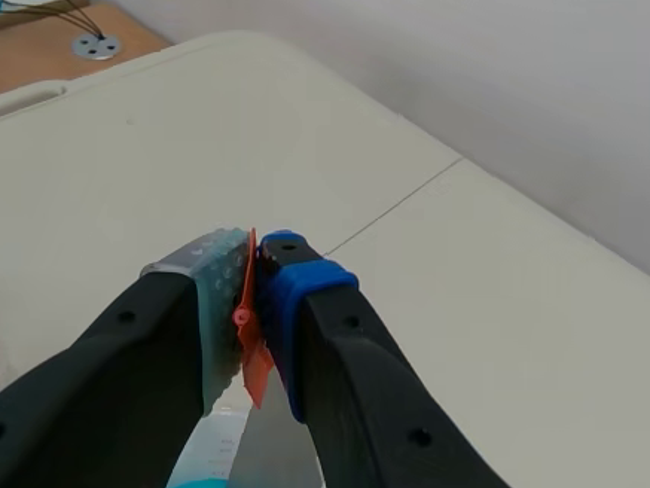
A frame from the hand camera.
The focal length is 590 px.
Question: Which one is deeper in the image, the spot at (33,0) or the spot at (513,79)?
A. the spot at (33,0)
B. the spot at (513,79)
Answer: A

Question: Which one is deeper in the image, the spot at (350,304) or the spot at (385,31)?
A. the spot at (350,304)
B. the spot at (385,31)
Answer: B

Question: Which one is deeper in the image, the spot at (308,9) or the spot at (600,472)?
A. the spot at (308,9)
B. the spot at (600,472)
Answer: A

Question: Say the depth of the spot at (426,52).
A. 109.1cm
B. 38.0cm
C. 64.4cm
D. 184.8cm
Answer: C

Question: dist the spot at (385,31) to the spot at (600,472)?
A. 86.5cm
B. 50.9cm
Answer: B

